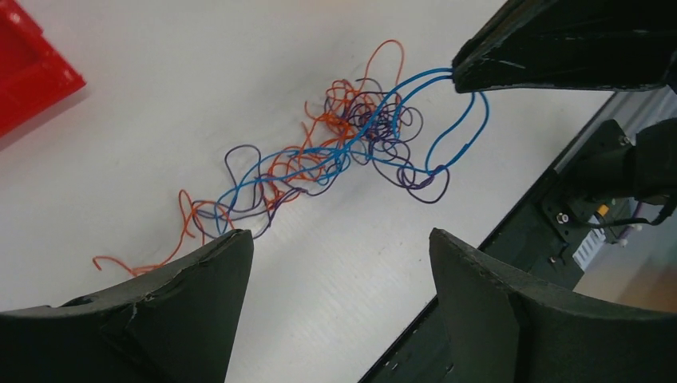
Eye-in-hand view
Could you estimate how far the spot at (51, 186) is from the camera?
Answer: 29.0 cm
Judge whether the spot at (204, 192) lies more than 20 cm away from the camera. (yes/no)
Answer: yes
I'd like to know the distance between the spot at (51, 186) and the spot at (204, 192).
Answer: 12.1 cm
